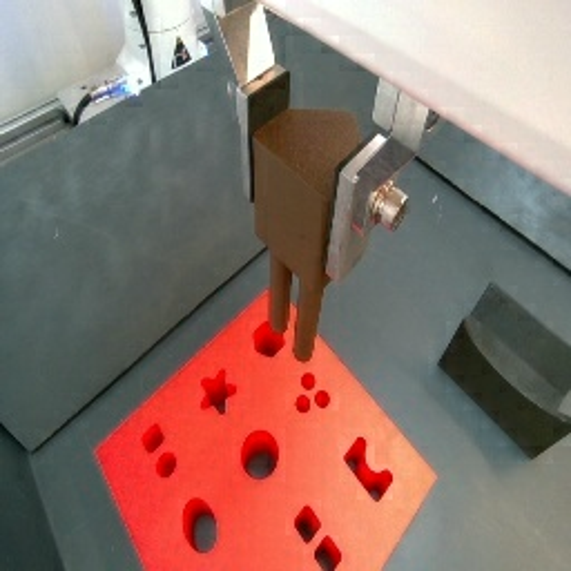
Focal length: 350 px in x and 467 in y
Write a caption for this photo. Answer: A gripper holds a brown pronged peg above a red board with variously shaped holes.
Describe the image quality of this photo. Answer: The photo is low resolution and slightly soft, but the main objects are still clear.
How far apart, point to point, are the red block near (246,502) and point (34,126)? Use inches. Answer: 26.5
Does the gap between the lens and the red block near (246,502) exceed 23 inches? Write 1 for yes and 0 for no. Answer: 0
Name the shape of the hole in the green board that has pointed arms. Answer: The board is red; that hole is a star.
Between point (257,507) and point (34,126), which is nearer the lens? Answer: point (257,507)
